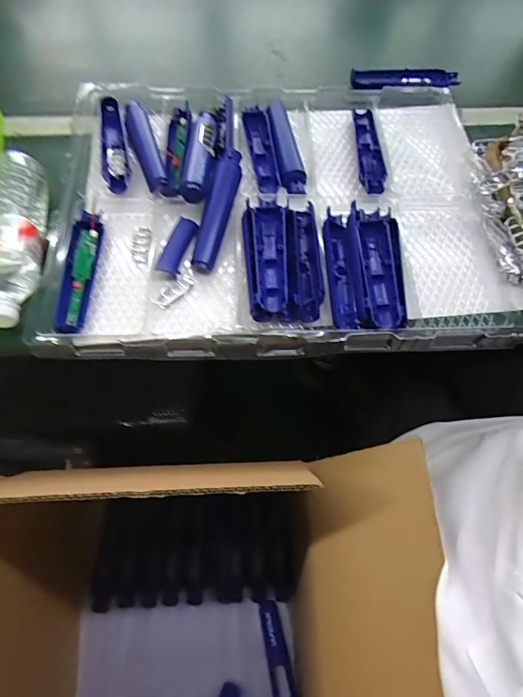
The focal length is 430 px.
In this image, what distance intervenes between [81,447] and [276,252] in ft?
1.884

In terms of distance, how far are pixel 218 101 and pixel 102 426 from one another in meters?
0.742

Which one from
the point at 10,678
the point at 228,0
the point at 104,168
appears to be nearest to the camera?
the point at 104,168

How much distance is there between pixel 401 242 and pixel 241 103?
1.062ft

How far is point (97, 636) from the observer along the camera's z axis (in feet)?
2.316

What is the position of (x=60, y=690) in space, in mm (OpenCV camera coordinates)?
(-341, 581, 722)

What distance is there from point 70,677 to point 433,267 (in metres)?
0.893

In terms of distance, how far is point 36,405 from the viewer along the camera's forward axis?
952mm

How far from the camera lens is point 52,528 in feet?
1.634

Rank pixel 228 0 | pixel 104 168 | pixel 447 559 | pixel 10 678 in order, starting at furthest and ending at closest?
pixel 228 0, pixel 10 678, pixel 104 168, pixel 447 559

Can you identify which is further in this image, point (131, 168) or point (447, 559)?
point (131, 168)

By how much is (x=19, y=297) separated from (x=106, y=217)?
0.150m

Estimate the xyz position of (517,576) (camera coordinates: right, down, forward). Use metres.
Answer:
(0.179, 0.160, 0.298)

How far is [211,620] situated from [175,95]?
2.745 ft

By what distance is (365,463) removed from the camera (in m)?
0.467

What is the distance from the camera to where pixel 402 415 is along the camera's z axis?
895 millimetres

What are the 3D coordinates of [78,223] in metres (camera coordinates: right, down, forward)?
(-0.230, -0.157, 0.535)

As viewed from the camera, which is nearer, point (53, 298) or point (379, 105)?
point (53, 298)

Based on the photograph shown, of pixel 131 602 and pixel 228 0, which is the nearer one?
pixel 131 602

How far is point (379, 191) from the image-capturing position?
570mm

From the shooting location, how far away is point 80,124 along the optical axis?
2.048 feet

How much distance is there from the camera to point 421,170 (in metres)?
0.599

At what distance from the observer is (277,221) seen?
53.7 centimetres
